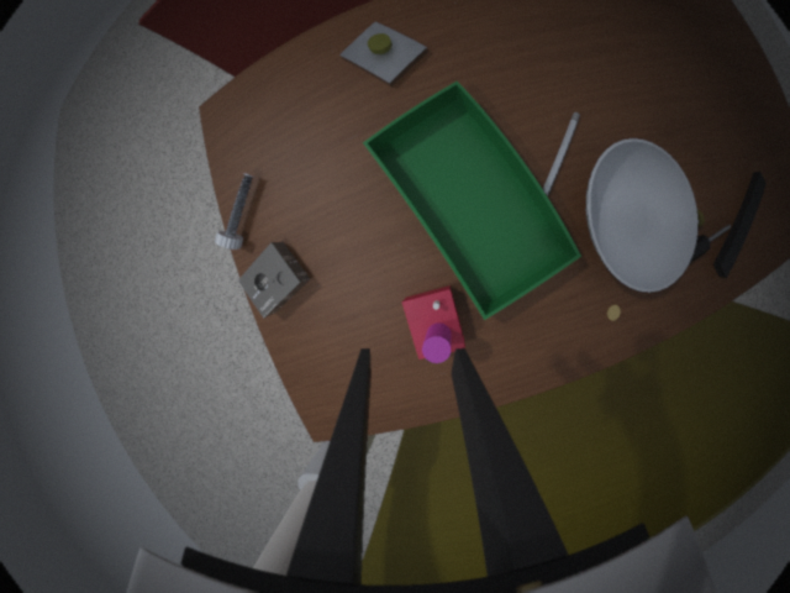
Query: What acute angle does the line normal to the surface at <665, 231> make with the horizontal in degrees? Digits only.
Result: 50
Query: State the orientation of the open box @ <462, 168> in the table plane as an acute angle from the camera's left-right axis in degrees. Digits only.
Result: 55
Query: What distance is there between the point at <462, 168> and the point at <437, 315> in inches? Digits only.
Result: 6
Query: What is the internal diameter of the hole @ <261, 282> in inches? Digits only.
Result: 1
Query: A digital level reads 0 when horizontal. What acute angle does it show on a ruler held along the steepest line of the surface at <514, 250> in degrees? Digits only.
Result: 0
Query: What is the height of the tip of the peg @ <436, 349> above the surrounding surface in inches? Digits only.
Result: 2
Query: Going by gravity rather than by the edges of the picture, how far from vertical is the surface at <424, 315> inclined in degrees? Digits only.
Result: 90
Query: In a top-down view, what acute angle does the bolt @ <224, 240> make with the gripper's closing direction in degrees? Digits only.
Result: 67
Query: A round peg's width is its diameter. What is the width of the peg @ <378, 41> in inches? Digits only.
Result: 1
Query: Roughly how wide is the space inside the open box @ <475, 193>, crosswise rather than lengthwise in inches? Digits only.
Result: 5
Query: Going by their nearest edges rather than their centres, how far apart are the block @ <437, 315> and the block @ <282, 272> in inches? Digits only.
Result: 5
